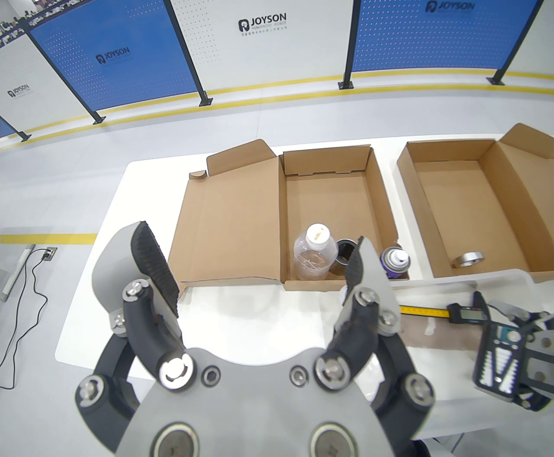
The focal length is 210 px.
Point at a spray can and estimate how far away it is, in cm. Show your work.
Position in the image: (394, 261)
Edge pixels: (389, 247), (402, 275)
Span in the image = sqrt((402 - 389)^2 + (275 - 247)^2) = 31 px
Physical span: about 4.7 cm
Depth = focal length * physical span / span in the image = 210 * 4.7 / 31 = 31.8 cm
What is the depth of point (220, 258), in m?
0.441
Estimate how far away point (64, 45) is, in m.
1.749
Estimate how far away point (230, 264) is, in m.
0.426
